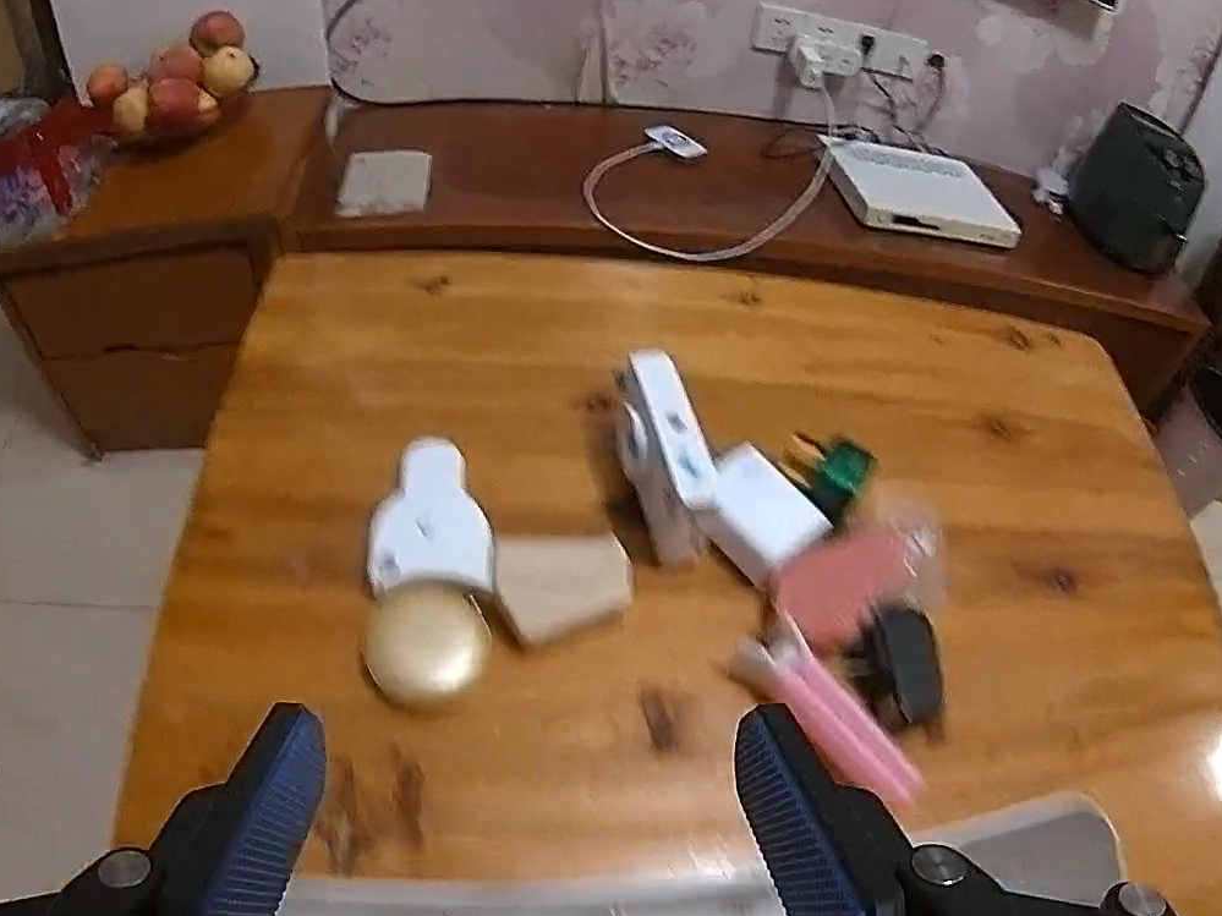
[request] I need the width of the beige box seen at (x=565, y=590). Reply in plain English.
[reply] Probably around 0.059 meters.
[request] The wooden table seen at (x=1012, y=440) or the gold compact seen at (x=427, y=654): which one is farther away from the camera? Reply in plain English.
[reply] The wooden table is farther.
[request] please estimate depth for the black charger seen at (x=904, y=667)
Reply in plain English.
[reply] Estimated at 0.305 meters.
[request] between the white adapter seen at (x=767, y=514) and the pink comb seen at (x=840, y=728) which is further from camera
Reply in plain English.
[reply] Looks like the white adapter.
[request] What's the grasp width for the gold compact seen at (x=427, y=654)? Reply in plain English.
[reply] 0.055 meters or so.
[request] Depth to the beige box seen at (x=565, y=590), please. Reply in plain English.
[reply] Somewhere near 0.321 meters.
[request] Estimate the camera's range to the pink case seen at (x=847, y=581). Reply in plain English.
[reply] 0.317 meters from the camera.
